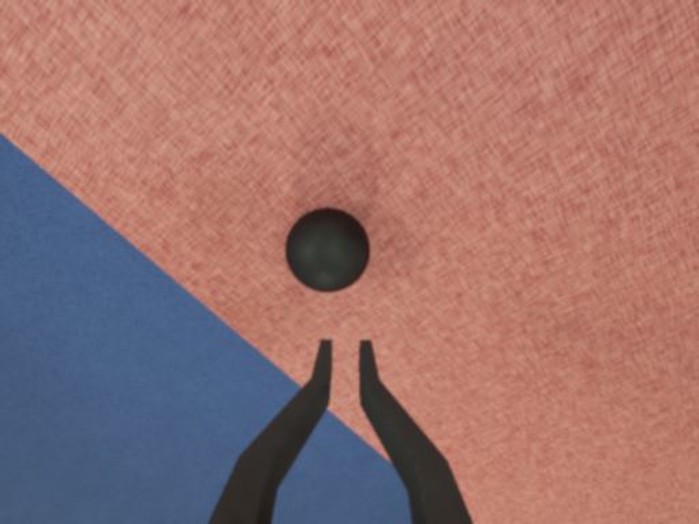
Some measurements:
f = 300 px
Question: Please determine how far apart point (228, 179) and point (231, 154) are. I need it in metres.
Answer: 0.020 metres

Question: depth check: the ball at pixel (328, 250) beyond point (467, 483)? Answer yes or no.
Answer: no

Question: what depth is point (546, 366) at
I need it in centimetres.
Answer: 32.3 centimetres

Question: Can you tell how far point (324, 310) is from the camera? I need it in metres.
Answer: 0.303 metres

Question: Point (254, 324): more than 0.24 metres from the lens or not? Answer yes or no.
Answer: yes

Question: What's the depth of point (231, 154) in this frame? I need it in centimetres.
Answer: 24.0 centimetres

